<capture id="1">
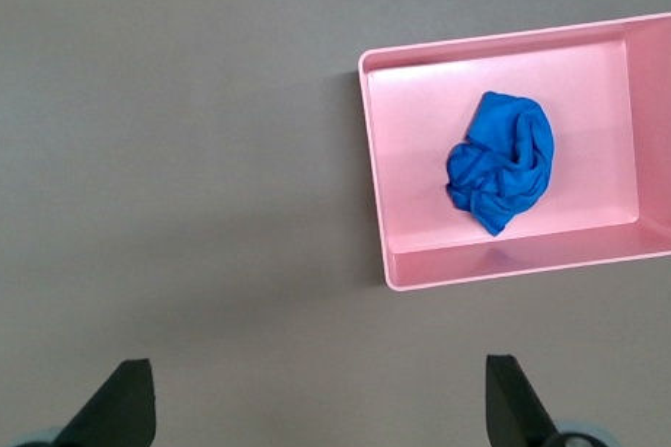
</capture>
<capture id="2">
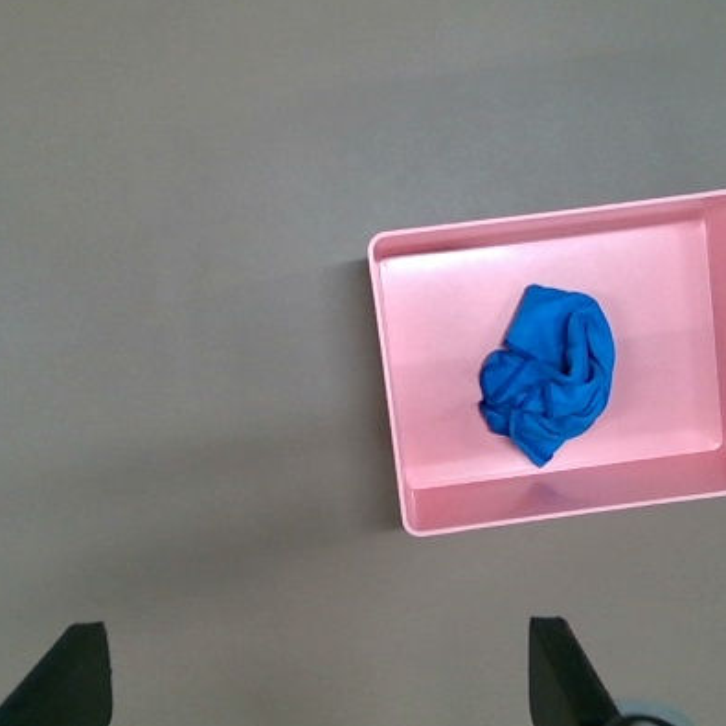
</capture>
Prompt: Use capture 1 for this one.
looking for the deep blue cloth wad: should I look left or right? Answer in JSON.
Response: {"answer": "right"}

